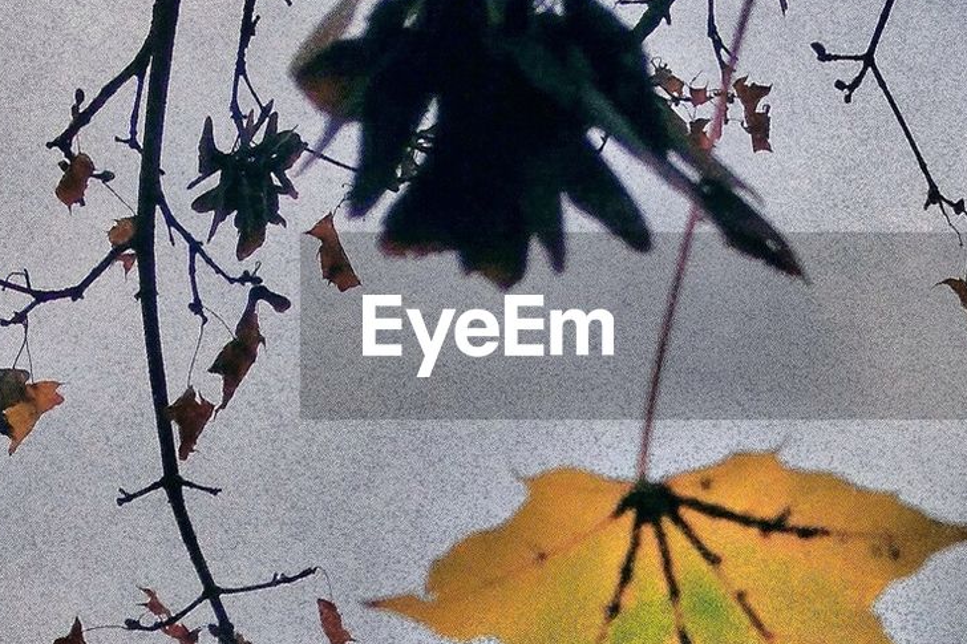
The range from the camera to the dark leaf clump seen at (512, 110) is 0.229 m.
